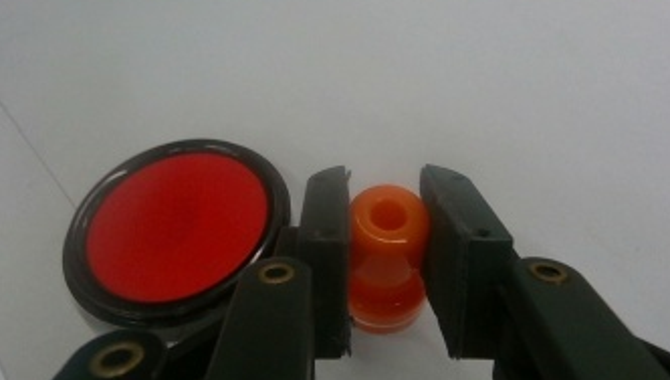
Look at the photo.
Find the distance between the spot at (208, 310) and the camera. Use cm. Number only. 11.8
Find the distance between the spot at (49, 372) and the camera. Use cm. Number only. 12.2
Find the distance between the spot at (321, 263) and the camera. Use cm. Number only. 7.5
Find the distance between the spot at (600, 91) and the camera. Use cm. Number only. 18.1
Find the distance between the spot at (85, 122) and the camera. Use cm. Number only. 18.7
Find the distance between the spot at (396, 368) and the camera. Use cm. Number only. 11.7
